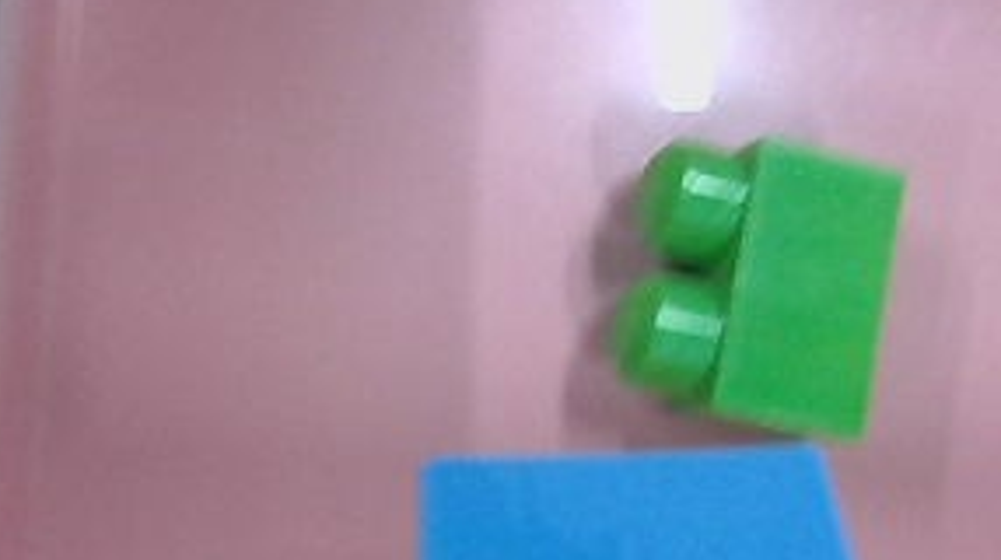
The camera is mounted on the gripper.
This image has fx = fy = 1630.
the green block near column 764, row 323 width across	5.3 cm
